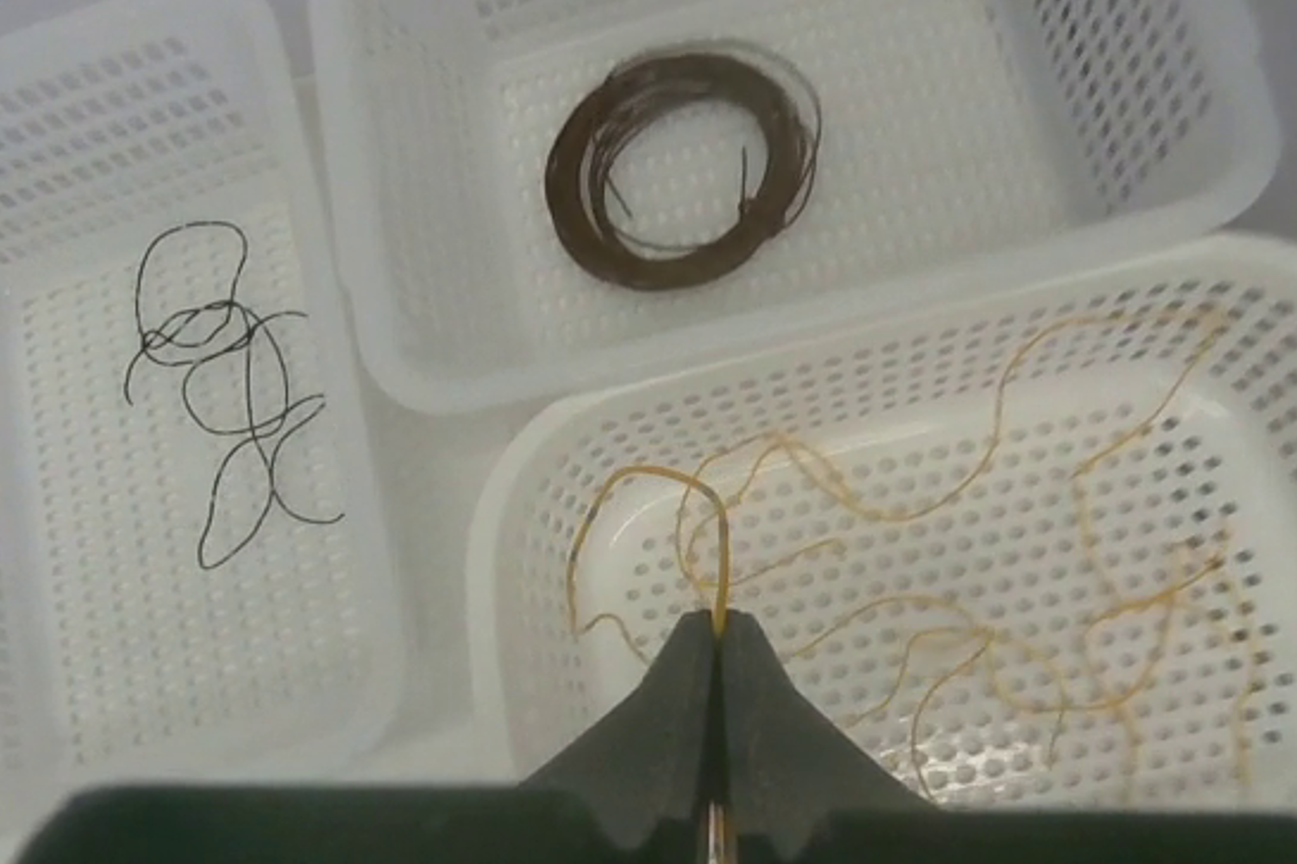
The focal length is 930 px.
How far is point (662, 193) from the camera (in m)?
0.461
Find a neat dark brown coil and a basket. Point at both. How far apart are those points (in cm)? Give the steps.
Neat dark brown coil: at (653, 84), depth ≈ 46.5 cm
Basket: at (1038, 113), depth ≈ 44.5 cm
Gap across the image ≈ 18.9 cm
Depth gap = 46.5 − 44.5 = 2.0 cm
Total distance = √(gap across the image² + depth gap²) = √(18.9² + 2.0²) = 19.0 cm
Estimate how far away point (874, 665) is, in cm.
40.5
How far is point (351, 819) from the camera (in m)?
0.033
